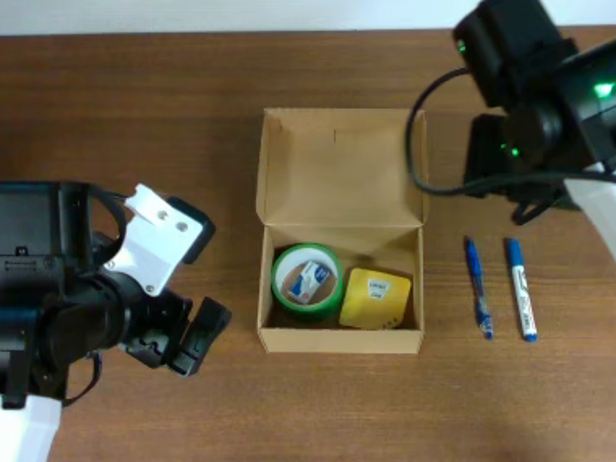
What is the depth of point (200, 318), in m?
0.612
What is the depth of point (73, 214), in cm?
50.8
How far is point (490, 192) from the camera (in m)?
0.607
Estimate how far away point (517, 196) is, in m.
0.605
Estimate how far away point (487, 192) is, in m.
0.607
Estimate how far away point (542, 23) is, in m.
0.491
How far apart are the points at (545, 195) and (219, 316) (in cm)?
28.4
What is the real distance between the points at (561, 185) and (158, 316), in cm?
34.3
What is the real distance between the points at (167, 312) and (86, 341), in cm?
10.8
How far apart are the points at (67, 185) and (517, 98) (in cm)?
31.2
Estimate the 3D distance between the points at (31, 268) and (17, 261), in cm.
1.0
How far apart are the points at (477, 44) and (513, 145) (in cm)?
7.4
